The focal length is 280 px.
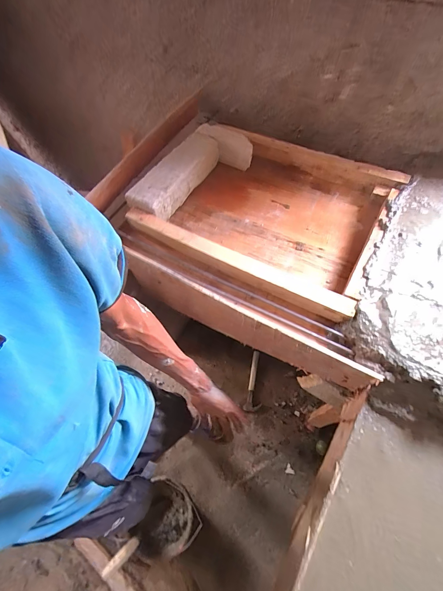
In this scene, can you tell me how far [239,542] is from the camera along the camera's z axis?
110.2cm

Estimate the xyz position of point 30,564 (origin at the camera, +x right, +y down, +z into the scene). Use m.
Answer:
(-0.765, 1.073, 1.122)

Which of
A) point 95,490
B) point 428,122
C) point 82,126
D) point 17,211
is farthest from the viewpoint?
point 82,126

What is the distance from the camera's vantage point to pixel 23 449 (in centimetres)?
21.9

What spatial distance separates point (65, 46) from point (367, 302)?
136.8 cm

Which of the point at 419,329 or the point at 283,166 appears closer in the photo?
the point at 419,329

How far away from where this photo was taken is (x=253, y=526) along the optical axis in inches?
44.40

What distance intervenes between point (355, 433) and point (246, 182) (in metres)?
0.659

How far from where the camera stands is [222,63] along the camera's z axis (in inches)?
33.88

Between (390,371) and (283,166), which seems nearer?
(390,371)

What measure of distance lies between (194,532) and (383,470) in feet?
2.814

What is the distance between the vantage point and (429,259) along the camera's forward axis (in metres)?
0.572

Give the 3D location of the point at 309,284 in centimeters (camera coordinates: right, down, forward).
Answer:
(18.1, -2.2, 57.5)

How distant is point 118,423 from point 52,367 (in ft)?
0.920

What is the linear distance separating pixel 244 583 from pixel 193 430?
1.797 feet

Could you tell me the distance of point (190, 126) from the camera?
3.348 feet

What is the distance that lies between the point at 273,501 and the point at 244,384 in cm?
47.9

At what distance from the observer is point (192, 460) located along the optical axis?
1264 mm

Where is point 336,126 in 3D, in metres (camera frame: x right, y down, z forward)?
(0.330, -0.486, 0.807)

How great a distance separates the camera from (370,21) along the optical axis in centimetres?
59.5

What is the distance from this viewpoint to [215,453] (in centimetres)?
127.8

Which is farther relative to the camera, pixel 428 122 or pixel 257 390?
pixel 257 390

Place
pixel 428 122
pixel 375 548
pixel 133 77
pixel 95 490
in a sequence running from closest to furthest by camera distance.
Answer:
pixel 375 548, pixel 95 490, pixel 428 122, pixel 133 77
